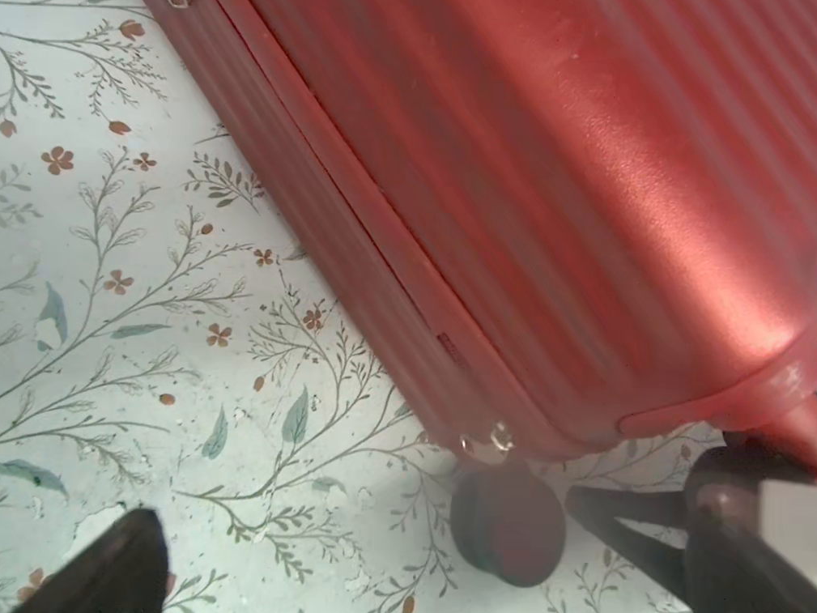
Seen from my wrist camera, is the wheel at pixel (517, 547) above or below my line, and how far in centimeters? 22.9 cm down relative to the gripper axis.
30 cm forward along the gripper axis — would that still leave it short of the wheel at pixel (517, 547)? no
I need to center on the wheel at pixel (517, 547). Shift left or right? Right, no doubt.
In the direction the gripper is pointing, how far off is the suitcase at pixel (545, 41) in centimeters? 11.5 cm along the approach axis.
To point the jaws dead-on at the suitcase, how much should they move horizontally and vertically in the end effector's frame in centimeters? I'd say 3.3 cm to the right and 6.0 cm up.
